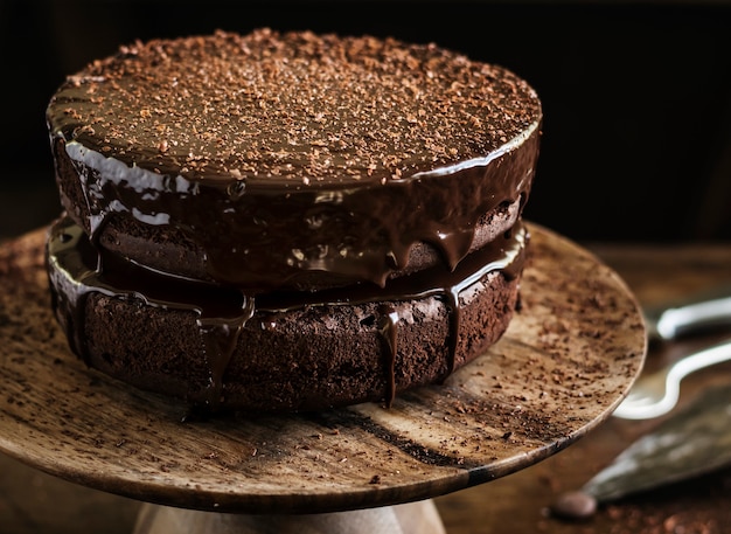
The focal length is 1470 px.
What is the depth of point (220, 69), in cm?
70.6
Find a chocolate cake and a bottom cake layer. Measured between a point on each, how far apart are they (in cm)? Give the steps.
Chocolate cake: pixel (289, 215), depth ≈ 58.2 cm
Bottom cake layer: pixel (282, 328), depth ≈ 60.3 cm
Gap across the image ≈ 4.6 cm
Depth gap = 60.3 − 58.2 = 2.1 cm
Distance = √(gap across the image² + depth gap²) = √(4.6² + 2.1²) = 5.1 cm
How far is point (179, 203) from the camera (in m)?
0.588
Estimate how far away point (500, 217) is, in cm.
64.9
